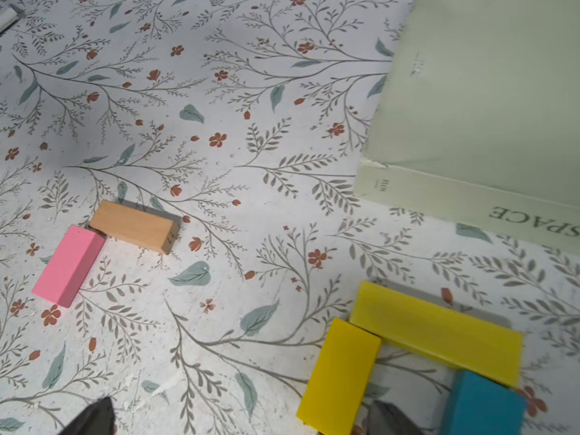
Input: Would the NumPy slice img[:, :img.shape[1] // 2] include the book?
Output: no
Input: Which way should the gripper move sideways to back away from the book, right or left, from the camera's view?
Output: left
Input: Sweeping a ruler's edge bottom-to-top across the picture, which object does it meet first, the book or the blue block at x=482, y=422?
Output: the blue block
